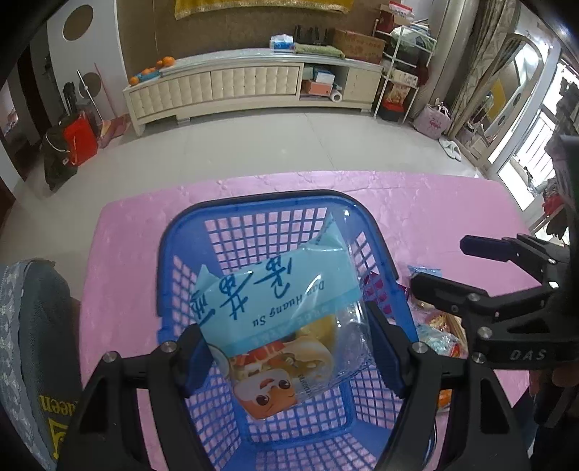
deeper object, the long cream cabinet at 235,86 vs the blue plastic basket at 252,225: long cream cabinet
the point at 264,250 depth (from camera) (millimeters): 222
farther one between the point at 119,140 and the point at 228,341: point at 119,140
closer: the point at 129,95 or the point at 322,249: point at 322,249
